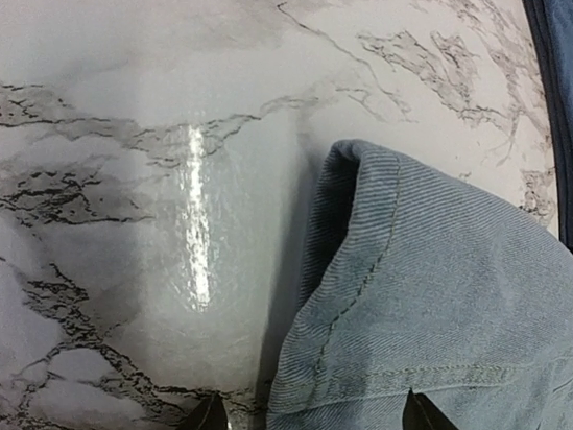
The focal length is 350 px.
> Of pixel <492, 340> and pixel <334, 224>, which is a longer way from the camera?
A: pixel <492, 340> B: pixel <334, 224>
A
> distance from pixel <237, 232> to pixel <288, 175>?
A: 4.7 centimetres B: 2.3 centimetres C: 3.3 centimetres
B
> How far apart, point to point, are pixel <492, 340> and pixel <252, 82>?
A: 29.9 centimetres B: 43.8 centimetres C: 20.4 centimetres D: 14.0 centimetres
D
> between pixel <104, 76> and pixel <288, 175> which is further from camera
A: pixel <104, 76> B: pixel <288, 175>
B
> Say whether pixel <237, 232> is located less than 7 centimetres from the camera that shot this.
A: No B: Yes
A
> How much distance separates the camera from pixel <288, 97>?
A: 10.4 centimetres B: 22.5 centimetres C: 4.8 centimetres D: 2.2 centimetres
A
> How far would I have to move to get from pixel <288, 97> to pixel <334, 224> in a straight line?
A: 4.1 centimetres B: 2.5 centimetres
A
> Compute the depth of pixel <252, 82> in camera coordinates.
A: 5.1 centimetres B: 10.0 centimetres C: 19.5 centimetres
B
